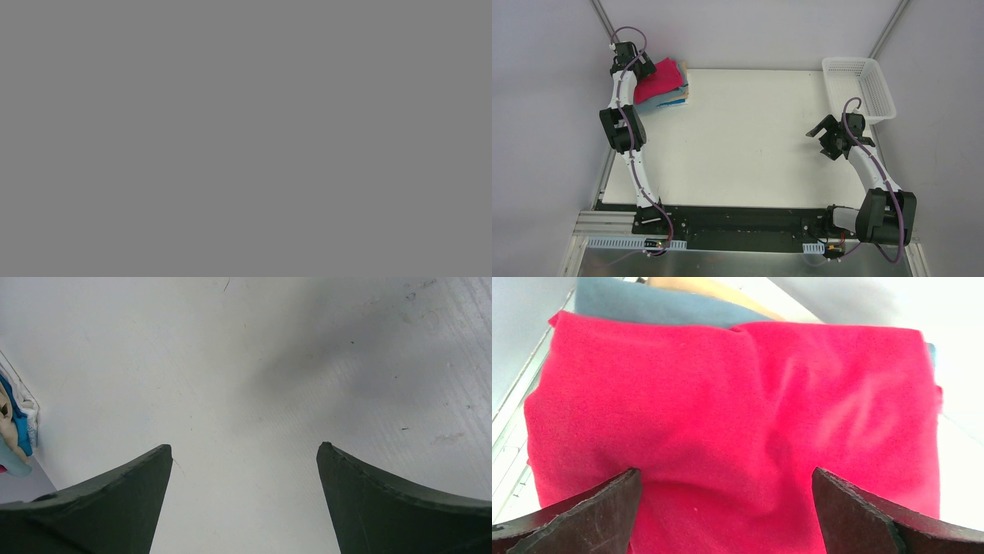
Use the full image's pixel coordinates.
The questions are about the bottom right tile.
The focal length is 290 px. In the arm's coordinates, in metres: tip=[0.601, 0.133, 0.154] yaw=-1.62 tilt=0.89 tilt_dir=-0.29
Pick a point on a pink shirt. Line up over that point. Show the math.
Pink shirt: pixel (738, 410)
Spot straight below the gripper: (728, 473)
Gap right in the image ≈ 0.005 m
Gap up in the image ≈ 0.033 m
Image right, in the arm's axes = (cos(yaw), sin(yaw)) = (cos(-1.62), sin(-1.62)) = (-0.049, -0.999)
Image up, in the arm's axes = (-sin(yaw), cos(yaw)) = (0.999, -0.049)
Move = gap right · image right + gap up · image up = 0.005 · (-0.049, -0.999) + 0.033 · (0.999, -0.049) = (0.033, -0.007) m
New position = tip + move = (0.601, 0.133) + (0.033, -0.007) = (0.634, 0.126) m
Distance to move = √(0.033² + (-0.007)²) = 0.034 m
Lined up before moving (within 0.02 m)? 0.034 ≥ 0.02, so no
